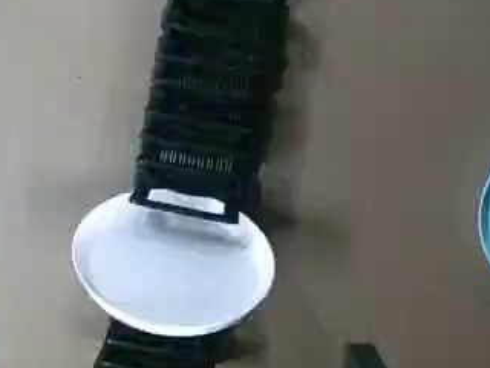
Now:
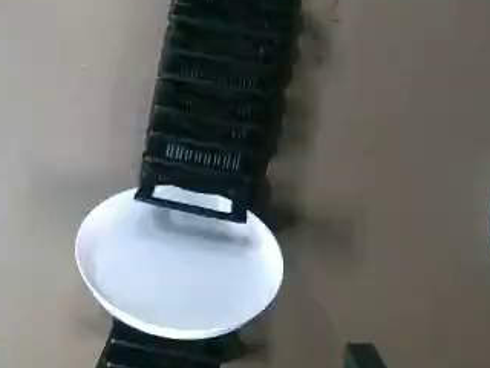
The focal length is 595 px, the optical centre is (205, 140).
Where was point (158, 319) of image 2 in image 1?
[154, 317]
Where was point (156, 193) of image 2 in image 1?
[151, 196]
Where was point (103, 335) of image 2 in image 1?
[100, 335]
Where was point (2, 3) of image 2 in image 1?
out of view
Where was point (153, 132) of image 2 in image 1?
[147, 137]
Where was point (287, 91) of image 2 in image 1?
[276, 96]
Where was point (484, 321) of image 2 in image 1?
[473, 318]
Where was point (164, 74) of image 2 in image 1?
[157, 80]
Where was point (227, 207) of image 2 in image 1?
[219, 209]
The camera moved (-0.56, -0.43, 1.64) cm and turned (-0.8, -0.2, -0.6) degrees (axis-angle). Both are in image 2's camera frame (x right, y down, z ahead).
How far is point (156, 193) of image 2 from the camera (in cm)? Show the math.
Same point in image 1: (151, 196)
Lens distortion: small
With the camera's turn undone = (151, 196) rotated by (0.8, 0.2, 0.6) degrees = (153, 187)
Parallax in y = 187 − 193 = -6 px, too small to triangulate
Estimated depth ≈ 57.6 cm
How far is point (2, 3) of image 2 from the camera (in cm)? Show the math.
Same point in image 1: out of view, so can't triangulate
Estimated depth ≈ 60.9 cm
